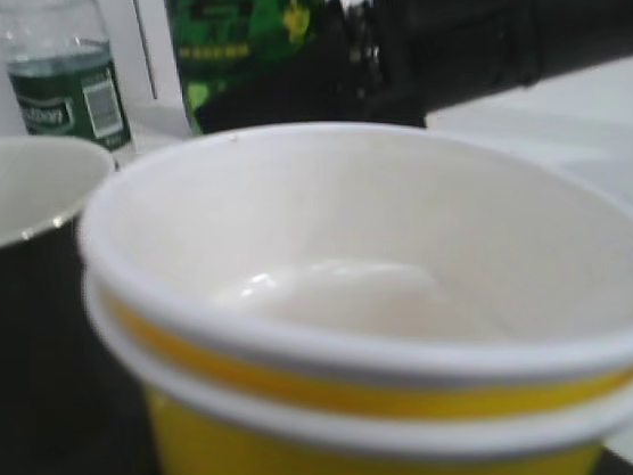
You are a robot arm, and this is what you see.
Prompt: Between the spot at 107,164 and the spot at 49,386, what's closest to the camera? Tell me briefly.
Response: Should be the spot at 49,386.

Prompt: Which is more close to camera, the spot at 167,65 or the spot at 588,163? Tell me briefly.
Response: The spot at 588,163, by the look of it.

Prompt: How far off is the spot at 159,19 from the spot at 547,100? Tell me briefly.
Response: Around 34.8 cm, point to point.

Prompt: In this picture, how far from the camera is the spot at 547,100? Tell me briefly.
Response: Roughly 46.3 cm from the viewpoint.

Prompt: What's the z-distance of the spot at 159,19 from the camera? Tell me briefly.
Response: Roughly 51.2 cm.

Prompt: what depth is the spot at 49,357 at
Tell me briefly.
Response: About 15.5 cm.

